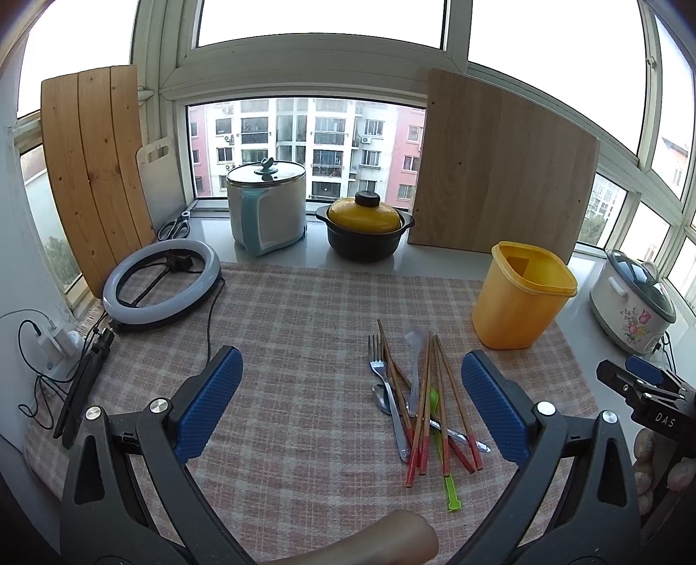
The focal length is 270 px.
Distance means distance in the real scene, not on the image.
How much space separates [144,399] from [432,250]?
0.623 meters

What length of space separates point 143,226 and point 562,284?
0.844m

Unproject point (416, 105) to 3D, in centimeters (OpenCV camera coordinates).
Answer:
(16.0, -40.0, 52.9)

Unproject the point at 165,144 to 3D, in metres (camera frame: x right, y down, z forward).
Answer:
(-0.462, -0.330, 0.499)

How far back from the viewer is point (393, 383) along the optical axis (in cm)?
31.6

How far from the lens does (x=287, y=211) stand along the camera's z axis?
19.83 inches

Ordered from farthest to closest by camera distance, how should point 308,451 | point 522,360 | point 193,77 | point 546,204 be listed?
point 546,204 → point 193,77 → point 522,360 → point 308,451

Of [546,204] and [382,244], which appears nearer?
[382,244]

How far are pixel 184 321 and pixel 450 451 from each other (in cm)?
41.4

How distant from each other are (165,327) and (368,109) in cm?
62.3

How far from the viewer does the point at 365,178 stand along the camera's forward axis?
0.670 m

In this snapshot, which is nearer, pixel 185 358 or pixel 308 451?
pixel 308 451

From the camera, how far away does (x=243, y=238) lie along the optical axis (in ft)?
1.502

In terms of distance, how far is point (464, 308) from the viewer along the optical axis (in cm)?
44.6

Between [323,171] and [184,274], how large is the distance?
16.69 inches

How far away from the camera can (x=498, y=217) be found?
57.2cm

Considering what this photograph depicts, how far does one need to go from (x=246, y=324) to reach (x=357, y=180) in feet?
1.550

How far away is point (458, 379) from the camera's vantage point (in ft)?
1.074

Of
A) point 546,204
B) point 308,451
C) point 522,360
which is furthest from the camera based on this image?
point 546,204

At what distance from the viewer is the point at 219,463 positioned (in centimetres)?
21.1

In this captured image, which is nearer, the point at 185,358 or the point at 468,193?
the point at 185,358

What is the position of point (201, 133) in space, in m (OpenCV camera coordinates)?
(-0.397, -0.384, 0.573)

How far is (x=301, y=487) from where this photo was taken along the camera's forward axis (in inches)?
8.14
